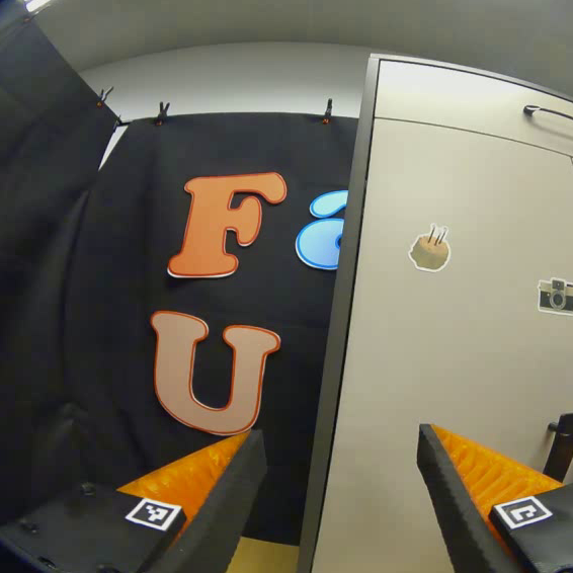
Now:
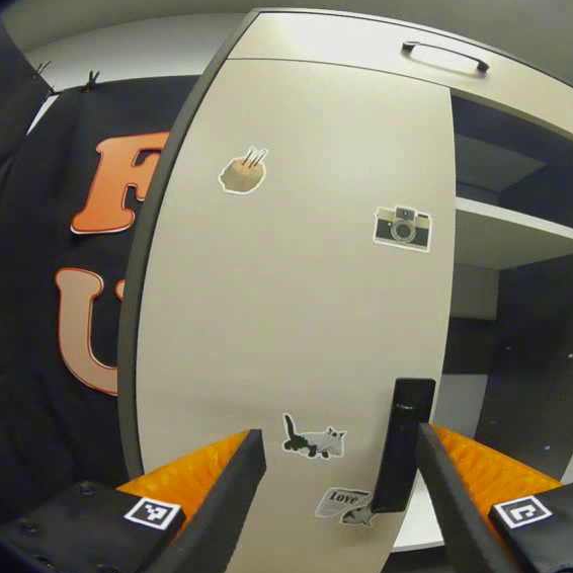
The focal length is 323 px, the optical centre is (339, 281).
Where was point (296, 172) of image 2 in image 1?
[475, 249]
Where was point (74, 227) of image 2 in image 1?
[171, 270]
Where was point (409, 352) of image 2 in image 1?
[560, 397]
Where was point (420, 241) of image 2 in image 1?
[569, 307]
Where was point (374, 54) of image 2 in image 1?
[503, 120]
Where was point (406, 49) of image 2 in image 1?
[527, 113]
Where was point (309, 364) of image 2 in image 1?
[492, 415]
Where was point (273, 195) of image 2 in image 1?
[458, 272]
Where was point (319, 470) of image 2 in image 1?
hidden
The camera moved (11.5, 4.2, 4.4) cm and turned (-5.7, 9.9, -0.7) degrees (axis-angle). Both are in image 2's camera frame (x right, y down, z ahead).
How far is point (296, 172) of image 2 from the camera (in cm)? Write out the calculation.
Same point in image 1: (475, 249)
Lens distortion: too large to triangulate
Depth: about 25.6 cm
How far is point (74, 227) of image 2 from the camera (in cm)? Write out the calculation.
Same point in image 1: (171, 270)
Lens distortion: too large to triangulate
Depth: about 57.5 cm
